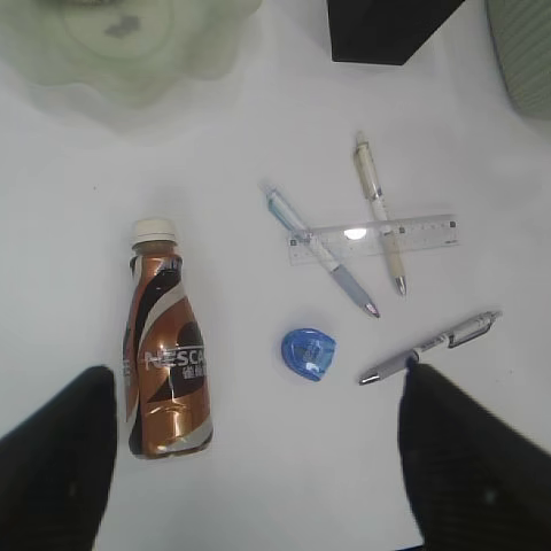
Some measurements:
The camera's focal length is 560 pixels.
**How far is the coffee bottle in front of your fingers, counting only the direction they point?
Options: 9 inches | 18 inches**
9 inches

